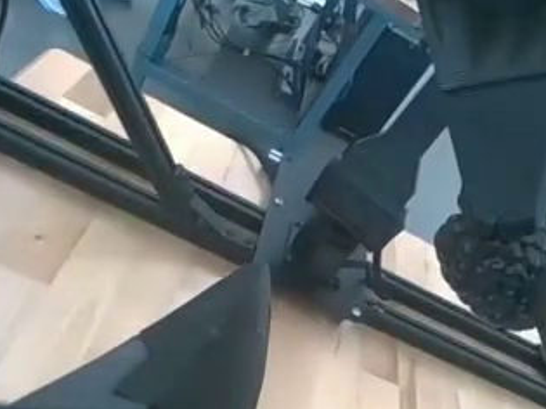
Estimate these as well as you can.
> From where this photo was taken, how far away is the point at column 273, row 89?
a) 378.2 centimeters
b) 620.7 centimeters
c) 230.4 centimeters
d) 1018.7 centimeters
c
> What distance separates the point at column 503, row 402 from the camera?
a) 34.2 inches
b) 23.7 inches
b
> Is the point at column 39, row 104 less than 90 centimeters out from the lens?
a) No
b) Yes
b
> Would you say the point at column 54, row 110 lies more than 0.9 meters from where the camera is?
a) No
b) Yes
a
